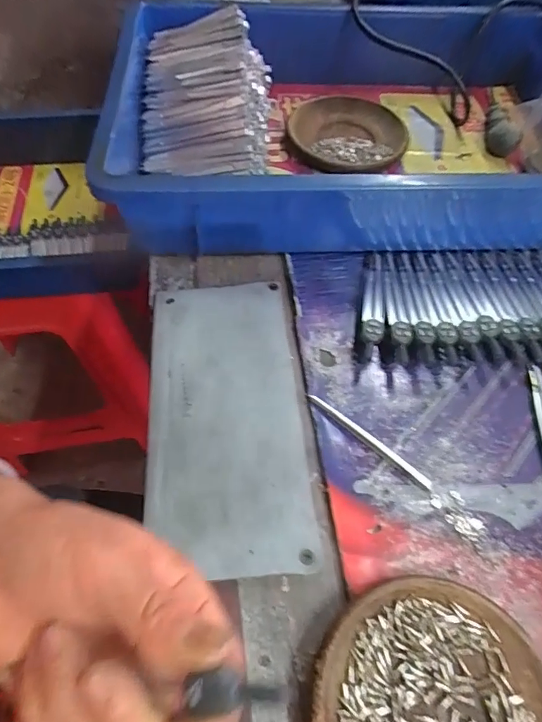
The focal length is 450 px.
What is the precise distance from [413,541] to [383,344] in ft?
0.413

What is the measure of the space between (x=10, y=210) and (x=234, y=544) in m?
0.590

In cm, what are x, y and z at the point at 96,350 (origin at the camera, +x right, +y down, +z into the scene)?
(-25.6, -1.5, 66.2)

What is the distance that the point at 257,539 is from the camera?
0.245 m

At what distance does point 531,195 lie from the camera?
32.3 centimetres

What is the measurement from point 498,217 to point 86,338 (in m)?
0.525

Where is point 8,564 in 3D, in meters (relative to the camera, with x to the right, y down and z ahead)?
(-0.101, 0.078, 0.173)

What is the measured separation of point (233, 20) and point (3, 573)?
1.482ft

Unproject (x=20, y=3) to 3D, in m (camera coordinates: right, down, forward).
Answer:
(-0.965, -1.377, 1.733)

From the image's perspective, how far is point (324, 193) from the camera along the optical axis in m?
0.302

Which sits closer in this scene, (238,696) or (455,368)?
(238,696)

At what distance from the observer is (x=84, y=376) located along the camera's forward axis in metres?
1.033

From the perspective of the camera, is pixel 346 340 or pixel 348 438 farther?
pixel 346 340

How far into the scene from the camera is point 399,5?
17.98 inches

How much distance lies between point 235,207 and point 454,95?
342 millimetres

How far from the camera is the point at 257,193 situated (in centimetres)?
29.5

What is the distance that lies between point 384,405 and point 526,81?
1.455ft

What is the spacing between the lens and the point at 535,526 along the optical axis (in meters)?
0.263

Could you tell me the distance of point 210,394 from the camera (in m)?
0.291

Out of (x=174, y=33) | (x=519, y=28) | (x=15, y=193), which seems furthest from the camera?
(x=15, y=193)

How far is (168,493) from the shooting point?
0.830ft

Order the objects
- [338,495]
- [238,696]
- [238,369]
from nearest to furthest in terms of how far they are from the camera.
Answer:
[238,696] < [338,495] < [238,369]
